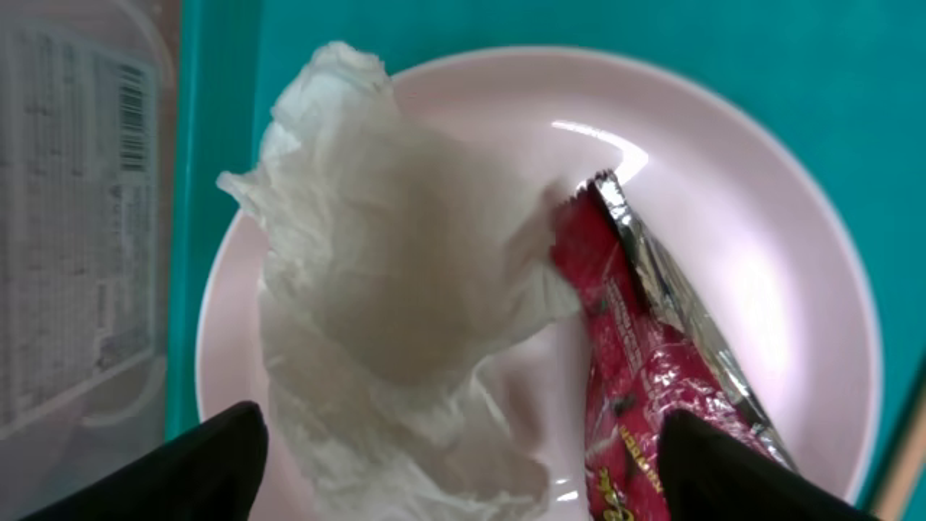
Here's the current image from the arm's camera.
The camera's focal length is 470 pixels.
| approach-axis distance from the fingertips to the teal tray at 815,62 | 7.8cm. |
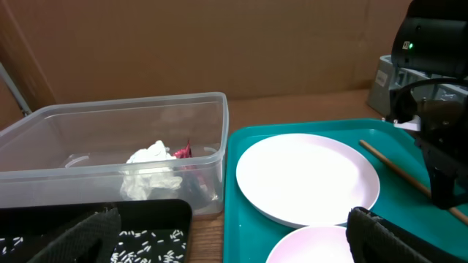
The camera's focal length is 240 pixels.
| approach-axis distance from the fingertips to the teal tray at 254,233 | 12.3cm. |
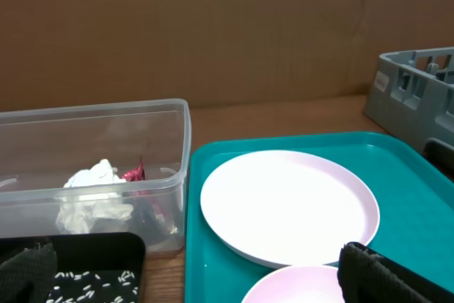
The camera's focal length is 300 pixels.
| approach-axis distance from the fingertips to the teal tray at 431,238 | 15.0cm. |
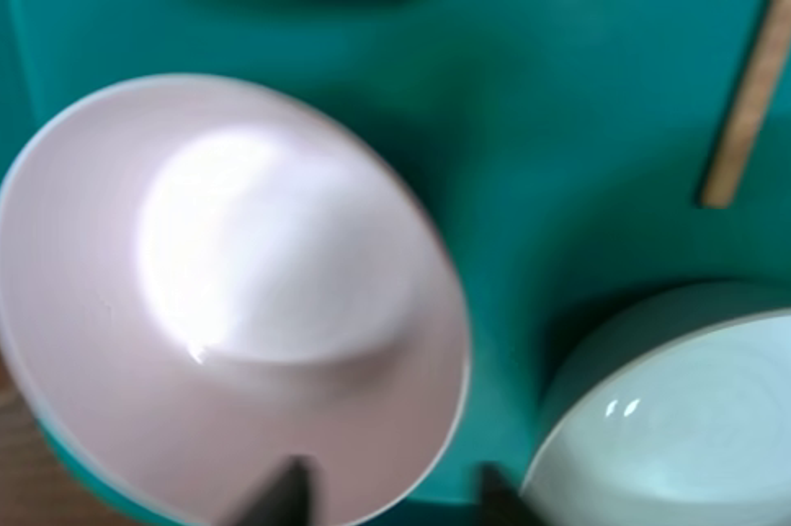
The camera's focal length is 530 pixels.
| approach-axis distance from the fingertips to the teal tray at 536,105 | 7.9cm. |
